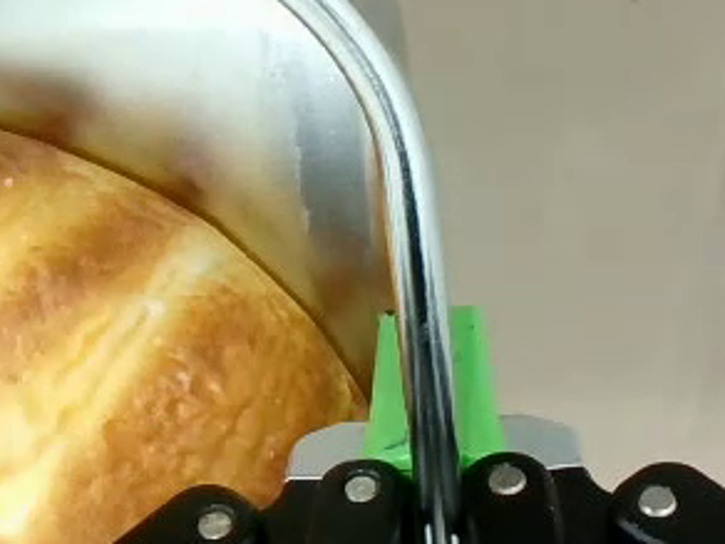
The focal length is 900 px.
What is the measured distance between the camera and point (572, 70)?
33.3 centimetres

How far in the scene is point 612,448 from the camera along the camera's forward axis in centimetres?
41.5

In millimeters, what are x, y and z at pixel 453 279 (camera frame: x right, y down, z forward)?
(39, 3, 388)

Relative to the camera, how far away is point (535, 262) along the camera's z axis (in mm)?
376

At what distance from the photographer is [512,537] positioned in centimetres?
9.9

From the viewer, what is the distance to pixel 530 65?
33.5 cm

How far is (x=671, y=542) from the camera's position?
9.4 centimetres

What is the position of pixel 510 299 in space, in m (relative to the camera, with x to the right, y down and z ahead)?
(0.063, 0.012, 0.386)

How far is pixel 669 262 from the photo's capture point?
36.2cm

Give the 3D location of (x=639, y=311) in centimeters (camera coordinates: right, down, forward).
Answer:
(11.8, 1.9, 37.6)

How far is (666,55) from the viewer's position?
12.65 inches

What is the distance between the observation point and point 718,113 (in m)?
0.327
